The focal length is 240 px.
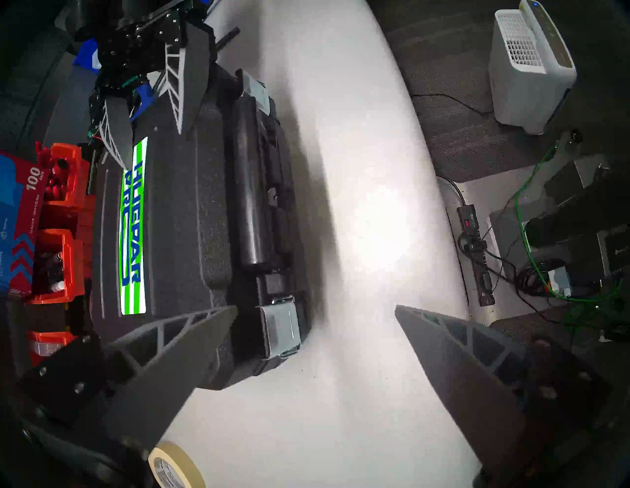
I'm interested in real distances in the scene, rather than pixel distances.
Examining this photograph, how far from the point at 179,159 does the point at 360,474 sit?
31.9cm

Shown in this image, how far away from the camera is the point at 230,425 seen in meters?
0.258

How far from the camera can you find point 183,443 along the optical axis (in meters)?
0.290

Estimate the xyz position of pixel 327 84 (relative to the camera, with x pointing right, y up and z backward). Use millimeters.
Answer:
(15, 182, -254)

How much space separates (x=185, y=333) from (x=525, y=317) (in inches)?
42.82

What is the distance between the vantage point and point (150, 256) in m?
0.167

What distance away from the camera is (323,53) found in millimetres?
261

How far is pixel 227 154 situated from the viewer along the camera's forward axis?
0.517 ft

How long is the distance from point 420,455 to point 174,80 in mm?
358

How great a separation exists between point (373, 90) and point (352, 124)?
4.3cm

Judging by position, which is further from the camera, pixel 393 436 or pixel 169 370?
pixel 393 436

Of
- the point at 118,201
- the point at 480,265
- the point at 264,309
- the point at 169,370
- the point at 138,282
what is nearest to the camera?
the point at 169,370

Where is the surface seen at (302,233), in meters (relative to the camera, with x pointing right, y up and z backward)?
(-0.012, 0.012, -0.245)

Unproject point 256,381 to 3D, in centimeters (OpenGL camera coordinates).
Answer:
(-6.3, -15.0, -24.9)

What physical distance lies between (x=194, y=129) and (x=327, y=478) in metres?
0.338

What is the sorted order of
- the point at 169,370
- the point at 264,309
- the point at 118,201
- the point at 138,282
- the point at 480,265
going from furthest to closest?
the point at 480,265 → the point at 118,201 → the point at 138,282 → the point at 264,309 → the point at 169,370

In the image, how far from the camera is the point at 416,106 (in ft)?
3.500

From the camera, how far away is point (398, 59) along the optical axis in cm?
112.4

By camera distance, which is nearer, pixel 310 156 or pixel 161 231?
pixel 161 231

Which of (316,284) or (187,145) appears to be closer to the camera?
(187,145)

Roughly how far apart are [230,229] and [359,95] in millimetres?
198

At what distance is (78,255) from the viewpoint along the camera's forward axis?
0.975 feet

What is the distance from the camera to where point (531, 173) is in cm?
77.9
